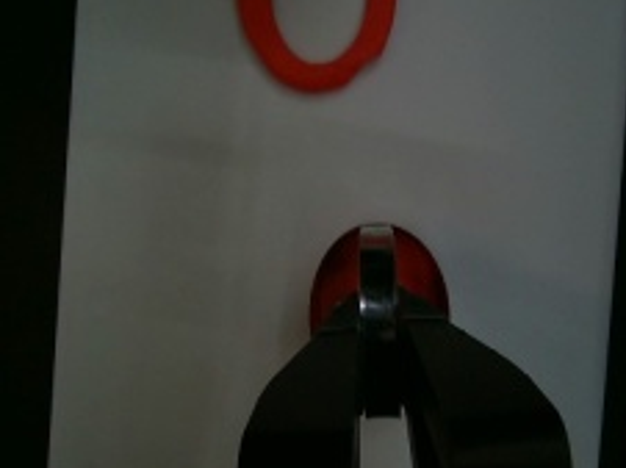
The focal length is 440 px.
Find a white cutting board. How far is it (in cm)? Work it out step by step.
Location: (209, 195)
Edges: (66, 193), (613, 227)
Apparent size = √((613 − 66)² + (227 − 193)²) = 548 px
True size ≈ 23.8 cm
Depth = focal length × true size / apparent size = 440 × 23.8 / 548 = 19.1 cm
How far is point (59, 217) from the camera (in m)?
0.187
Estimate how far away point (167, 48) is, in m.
0.183
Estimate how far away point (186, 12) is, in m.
0.183
